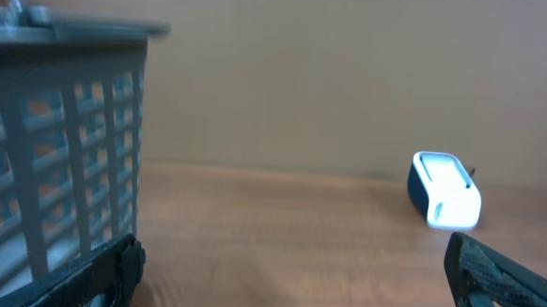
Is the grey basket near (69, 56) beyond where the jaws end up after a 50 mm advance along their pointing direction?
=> yes
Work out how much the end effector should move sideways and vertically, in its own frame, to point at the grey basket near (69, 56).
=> left 117 mm, then up 43 mm
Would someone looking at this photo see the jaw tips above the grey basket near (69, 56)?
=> no
